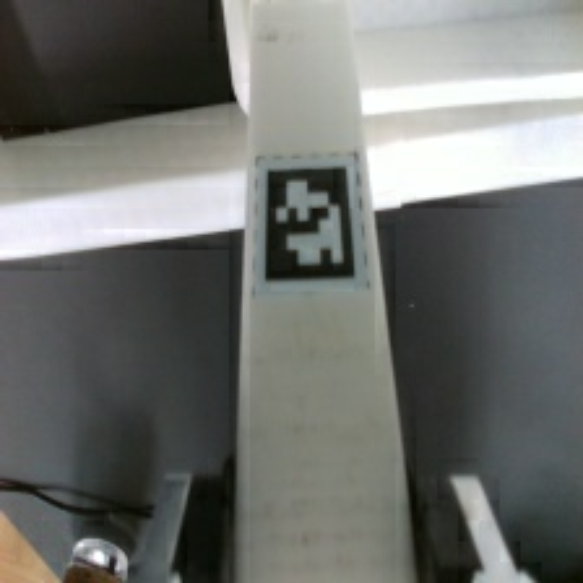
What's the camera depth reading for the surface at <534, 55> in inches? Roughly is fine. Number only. 7
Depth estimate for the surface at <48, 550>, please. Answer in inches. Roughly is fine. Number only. 18
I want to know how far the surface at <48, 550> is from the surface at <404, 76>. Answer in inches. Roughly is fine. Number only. 19
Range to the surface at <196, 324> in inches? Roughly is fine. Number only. 11
